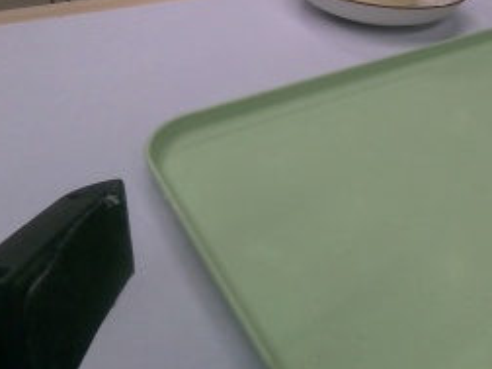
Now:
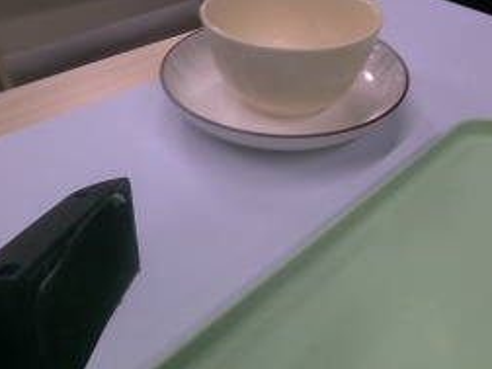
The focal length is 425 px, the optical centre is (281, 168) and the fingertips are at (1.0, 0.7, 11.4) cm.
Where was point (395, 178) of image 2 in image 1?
[446, 41]
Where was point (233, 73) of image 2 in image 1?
out of view
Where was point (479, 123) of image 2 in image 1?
out of view
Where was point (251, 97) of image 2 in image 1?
out of view
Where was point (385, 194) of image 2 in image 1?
[438, 50]
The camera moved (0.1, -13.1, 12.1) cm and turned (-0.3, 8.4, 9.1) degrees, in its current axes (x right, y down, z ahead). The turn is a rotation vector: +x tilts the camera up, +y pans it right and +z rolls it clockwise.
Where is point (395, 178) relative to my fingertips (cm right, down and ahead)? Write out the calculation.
Match in image 1: (446, 41)
Lens distortion: small
With the camera's turn undone = (446, 41) rotated by (0.3, -8.4, -9.1) degrees = (357, 25)
Parallax in y = 25 - 178 = -153 px
Pixels from centre = 25 - 168 = -143 px
Depth = (focal length * move down - pixels from centre * move ahead) / parallax = (425 * (-13.1) - (-143) * 12.1) / (-153) = (-5567.5 - (-1730.3)) / (-153) = -3837.2 / (-153) = 25.1 cm
Right of the camera = (x - centre x) * depth / focal length = (395 - 281) * 25.1 / 425 = 6.7 cm
Down from the camera = (y - centre y) * depth / focal length = (178 - 168) * 25.1 / 425 = 0.6 cm
From the fingertips = (right, down, depth) - fingertips = (6.7, 0.6, 25.1) - (1.0, 0.7, 11.4) = (5.7, -0.1, 13.7) cm
Is that point where the fingertips would close? no
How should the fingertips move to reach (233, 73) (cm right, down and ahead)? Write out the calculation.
Match in image 1: out of view, so can't triangulate
Estimated depth: about 26.8 cm
Right of the camera = (x - centre x) * depth / focal length = (233 - 281) * 26.8 / 425 = -3.0 cm
Down from the camera = (y - centre y) * depth / focal length = (73 - 168) * 26.8 / 425 = -6.0 cm
From the fingertips = (right, down, depth) - fingertips = (-3.0, -6.0, 26.8) - (1.0, 0.7, 11.4) = (-4.0, -6.7, 15.4) cm
Is that point where the fingertips would close? no
